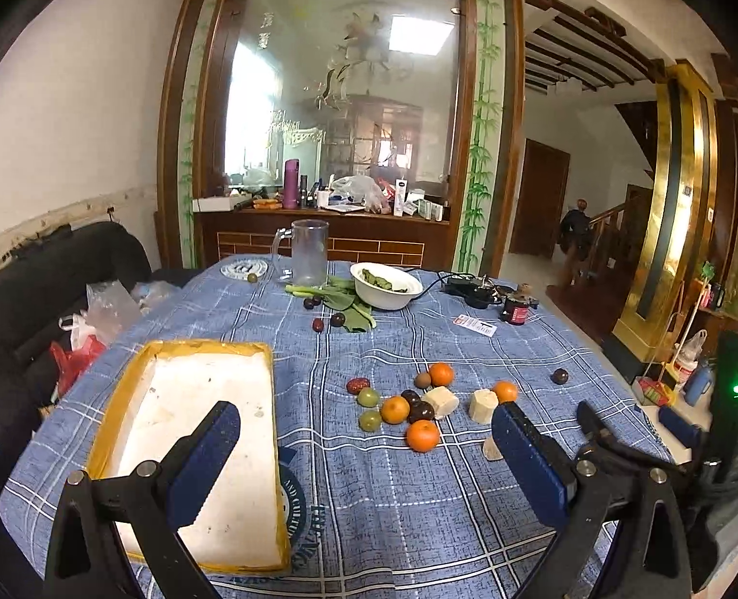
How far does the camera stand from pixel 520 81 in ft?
3.24

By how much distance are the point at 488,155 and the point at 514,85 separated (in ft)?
1.34

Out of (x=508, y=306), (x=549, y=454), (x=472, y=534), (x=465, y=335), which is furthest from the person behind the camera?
(x=508, y=306)

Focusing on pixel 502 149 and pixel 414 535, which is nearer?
pixel 414 535

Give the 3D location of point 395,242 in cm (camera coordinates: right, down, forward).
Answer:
(11.7, -24.9, 129.3)

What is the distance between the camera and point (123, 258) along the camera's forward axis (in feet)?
3.25

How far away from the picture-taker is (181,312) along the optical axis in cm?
49.3

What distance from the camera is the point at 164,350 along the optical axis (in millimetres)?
352

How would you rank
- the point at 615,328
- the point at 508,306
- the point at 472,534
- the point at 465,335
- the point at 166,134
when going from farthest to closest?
the point at 615,328
the point at 166,134
the point at 508,306
the point at 465,335
the point at 472,534

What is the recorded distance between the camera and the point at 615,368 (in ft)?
5.72

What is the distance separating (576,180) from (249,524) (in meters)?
5.75

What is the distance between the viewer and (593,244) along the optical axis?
8.872ft

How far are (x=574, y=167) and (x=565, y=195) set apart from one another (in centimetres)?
56.0

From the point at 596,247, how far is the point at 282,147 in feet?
11.12

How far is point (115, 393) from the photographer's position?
0.807ft

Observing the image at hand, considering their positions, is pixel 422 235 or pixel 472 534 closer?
pixel 472 534

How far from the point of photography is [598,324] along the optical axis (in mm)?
2174

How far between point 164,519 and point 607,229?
393.9 centimetres

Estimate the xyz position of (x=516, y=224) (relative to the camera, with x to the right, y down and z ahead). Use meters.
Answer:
(2.474, -1.291, 4.486)

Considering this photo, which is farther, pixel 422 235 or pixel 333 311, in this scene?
pixel 422 235

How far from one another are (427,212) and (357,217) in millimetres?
304

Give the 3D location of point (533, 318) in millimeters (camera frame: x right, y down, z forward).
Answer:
(380, 40, 612)

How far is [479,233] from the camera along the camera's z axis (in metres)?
1.44
